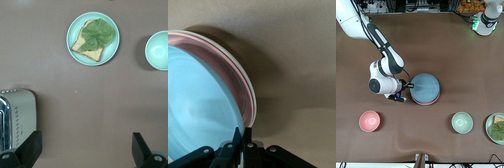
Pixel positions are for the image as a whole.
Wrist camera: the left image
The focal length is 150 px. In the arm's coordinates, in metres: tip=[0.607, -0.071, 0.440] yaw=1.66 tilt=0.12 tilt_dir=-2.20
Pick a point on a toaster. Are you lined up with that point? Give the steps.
Toaster: at (4, 120)
Spot straight below the gripper: (104, 97)
Gap right in the image ≈ -0.292 m
Gap up in the image ≈ -0.049 m
Image right, in the arm's axes = (cos(yaw), sin(yaw)) = (cos(1.66), sin(1.66)) = (-0.089, 0.996)
Image up, in the arm's axes = (-sin(yaw), cos(yaw)) = (-0.996, -0.089)
Move = gap right × image right + gap up × image up = -0.292 × (-0.089, 0.996) + (-0.049) × (-0.996, -0.089) = (0.075, -0.286) m
Goal = tip + move = (0.607, -0.071) + (0.075, -0.286) = (0.682, -0.357) m
Distance to move = √(0.075² + (-0.286)²) = 0.296 m
Lined up (within 0.02 m)? 0.296 ≥ 0.02, so no
